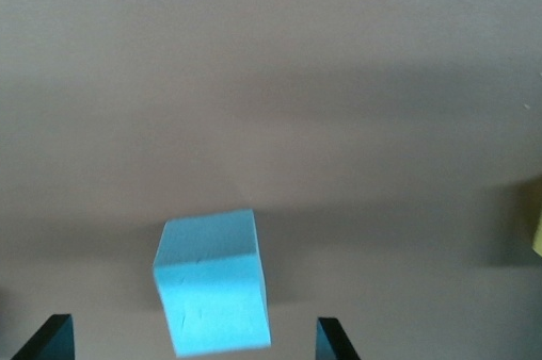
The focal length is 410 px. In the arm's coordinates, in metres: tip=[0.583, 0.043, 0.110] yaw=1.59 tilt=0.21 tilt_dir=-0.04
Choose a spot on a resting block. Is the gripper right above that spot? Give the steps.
Resting block: at (207, 262)
Where the gripper would land: (208, 222)
Error right in the image ~ 0.001 m
Error up in the image ~ -0.006 m
Image right, in the arm's axes = (cos(yaw), sin(yaw)) = (cos(1.59), sin(1.59)) = (-0.019, 1.000)
Image up, in the arm's axes = (-sin(yaw), cos(yaw)) = (-1.000, -0.019)
Move = error right * image right + error up * image up = 0.001 * (-0.019, 1.000) + (-0.006) * (-1.000, -0.019) = (0.006, 0.001) m
Goal = tip + move = (0.583, 0.043) + (0.006, 0.001) = (0.589, 0.044) m
Distance to move = sqrt(0.006**2 + 0.001**2) = 0.006 m
Lined up (within 0.02 m)? 0.006 < 0.02, so yes
